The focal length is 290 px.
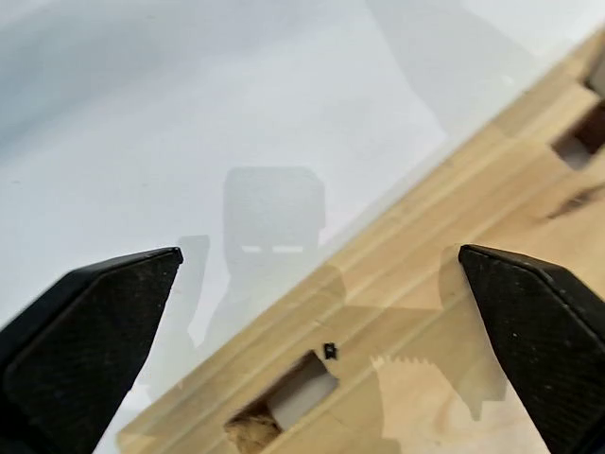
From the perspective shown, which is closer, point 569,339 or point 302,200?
point 569,339

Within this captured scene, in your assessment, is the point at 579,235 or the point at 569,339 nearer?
the point at 569,339

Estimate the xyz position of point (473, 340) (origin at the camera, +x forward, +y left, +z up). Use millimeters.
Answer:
(94, -51, -33)

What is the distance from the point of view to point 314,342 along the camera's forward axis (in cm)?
9.9

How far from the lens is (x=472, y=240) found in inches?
4.12

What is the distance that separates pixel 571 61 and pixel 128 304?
179mm

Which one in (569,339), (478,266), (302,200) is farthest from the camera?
(302,200)

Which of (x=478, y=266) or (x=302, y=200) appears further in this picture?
(x=302, y=200)

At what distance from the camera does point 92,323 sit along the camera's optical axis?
6.3 cm

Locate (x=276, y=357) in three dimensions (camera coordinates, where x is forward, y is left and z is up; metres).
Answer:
(0.098, 0.013, -0.041)

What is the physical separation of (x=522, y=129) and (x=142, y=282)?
0.141 metres

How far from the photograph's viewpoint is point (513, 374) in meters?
0.077

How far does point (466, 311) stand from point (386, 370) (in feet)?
0.107

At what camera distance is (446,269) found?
99 millimetres

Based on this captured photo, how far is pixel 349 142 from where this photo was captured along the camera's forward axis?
0.128 meters

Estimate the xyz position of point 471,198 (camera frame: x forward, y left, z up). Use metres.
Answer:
(0.108, -0.058, 0.015)

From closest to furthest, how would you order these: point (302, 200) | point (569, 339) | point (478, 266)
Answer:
point (569, 339)
point (478, 266)
point (302, 200)

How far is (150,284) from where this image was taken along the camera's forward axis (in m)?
0.083

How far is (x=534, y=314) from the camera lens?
0.068m

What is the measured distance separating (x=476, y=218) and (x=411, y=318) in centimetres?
4.5

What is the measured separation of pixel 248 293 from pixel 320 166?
0.208 feet

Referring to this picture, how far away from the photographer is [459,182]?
10.9 centimetres

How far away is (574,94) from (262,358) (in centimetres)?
15.3
